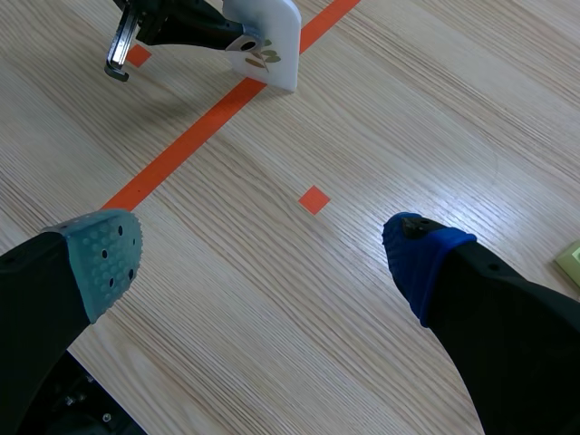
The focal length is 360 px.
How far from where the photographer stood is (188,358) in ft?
0.850

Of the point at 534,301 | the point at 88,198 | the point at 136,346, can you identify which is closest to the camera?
the point at 534,301

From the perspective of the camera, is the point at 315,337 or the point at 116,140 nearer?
the point at 315,337

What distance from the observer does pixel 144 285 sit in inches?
10.75

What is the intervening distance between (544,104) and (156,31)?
0.362 metres

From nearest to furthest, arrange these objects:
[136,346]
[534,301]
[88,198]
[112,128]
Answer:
1. [534,301]
2. [136,346]
3. [88,198]
4. [112,128]

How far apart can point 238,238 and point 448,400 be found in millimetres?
201

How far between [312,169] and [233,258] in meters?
0.102

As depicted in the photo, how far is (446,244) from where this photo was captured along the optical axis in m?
0.089

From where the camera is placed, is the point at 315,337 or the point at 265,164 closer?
the point at 315,337

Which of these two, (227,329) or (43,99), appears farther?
(43,99)

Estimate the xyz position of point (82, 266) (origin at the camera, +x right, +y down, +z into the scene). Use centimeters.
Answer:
(-5.7, 1.4, 9.4)

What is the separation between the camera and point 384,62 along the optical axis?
13.93 inches

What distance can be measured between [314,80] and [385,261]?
18.5 cm

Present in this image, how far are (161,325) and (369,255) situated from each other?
0.171 m

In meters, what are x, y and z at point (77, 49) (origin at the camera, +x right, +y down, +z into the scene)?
(-0.210, -0.160, 0.336)

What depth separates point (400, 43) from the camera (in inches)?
14.29

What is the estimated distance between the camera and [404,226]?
10.5 centimetres

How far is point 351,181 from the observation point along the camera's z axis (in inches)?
12.24

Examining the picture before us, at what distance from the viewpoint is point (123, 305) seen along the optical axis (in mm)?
267

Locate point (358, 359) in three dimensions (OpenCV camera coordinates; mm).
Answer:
(47, 108, 266)

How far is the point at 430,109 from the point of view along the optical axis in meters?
0.340

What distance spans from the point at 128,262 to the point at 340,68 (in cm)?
30.0
